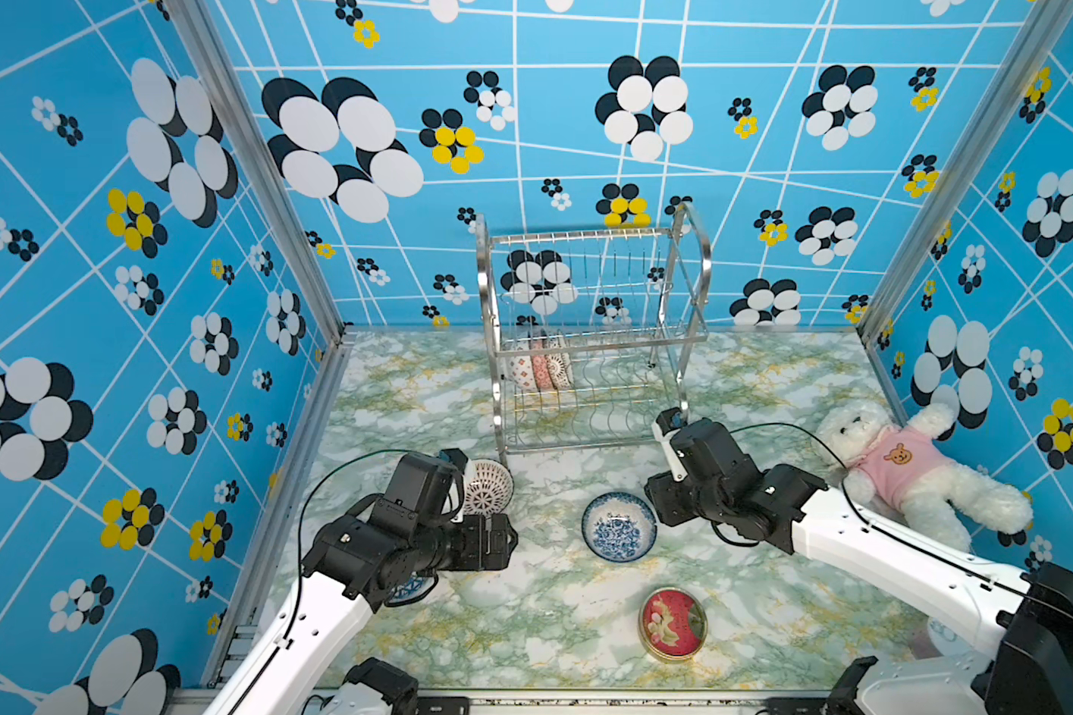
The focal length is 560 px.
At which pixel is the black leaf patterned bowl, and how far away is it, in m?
(544, 381), 1.002 m
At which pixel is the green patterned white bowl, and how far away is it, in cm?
(521, 365), 98.8 cm
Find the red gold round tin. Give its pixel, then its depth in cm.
(673, 623), 80.5 cm
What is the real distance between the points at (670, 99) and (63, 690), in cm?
111.6
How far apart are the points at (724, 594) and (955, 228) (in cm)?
76.3
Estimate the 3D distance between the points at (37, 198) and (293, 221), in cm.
47.3
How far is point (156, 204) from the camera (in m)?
0.743
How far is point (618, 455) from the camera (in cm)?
103.9
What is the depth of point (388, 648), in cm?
81.9
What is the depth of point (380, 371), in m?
1.157
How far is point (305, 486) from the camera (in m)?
1.001
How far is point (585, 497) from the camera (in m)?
0.977
